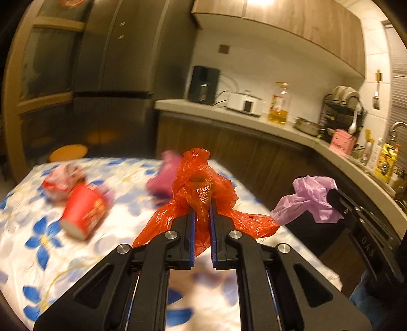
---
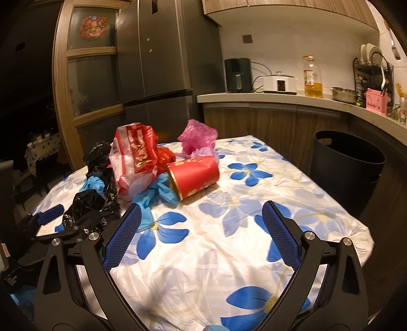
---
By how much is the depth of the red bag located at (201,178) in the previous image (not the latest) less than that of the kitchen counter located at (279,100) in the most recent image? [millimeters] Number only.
616

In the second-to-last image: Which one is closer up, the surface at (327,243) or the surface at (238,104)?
surface at (327,243)

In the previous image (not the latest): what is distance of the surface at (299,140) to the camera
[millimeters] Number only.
787

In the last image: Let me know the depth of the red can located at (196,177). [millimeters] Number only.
255

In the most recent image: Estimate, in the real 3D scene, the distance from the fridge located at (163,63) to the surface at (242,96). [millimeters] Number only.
552

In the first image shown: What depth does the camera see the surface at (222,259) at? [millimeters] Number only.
62

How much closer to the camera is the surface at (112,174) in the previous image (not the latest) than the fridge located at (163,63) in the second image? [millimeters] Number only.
469

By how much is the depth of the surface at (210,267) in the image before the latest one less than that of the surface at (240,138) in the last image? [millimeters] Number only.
424

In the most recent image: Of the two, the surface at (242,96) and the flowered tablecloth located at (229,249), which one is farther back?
surface at (242,96)

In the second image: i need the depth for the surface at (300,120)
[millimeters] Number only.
738

